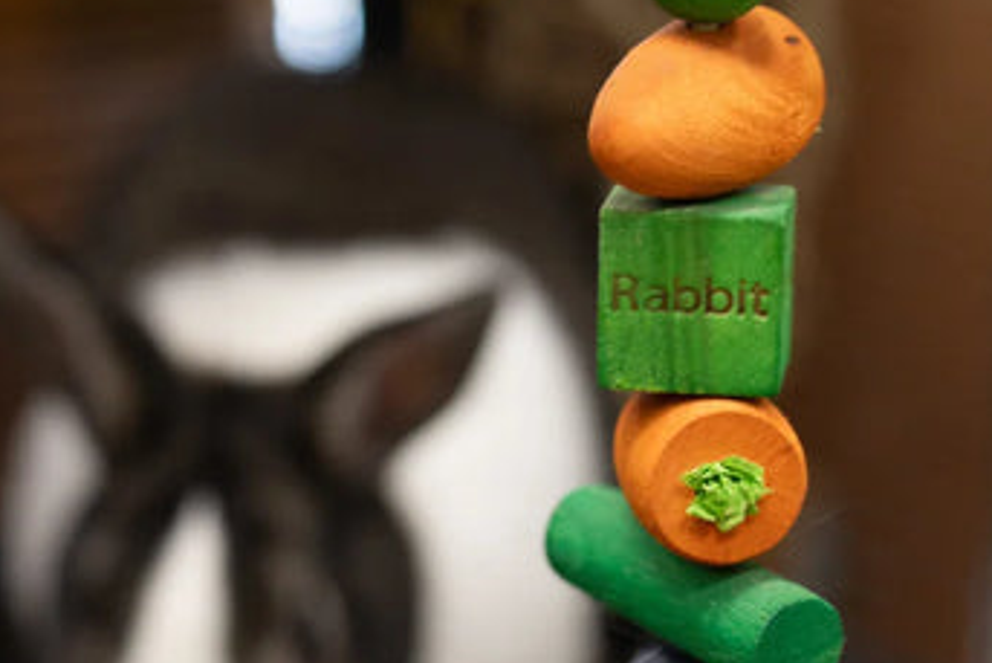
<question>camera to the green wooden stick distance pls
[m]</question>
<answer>approximately 0.498m</answer>
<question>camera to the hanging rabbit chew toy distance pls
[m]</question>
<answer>approximately 0.484m</answer>
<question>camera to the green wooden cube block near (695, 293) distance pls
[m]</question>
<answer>approximately 0.484m</answer>
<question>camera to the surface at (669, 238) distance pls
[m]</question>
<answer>approximately 0.485m</answer>
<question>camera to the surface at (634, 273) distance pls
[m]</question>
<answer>approximately 0.487m</answer>
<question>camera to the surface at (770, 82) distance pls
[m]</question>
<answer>approximately 0.482m</answer>
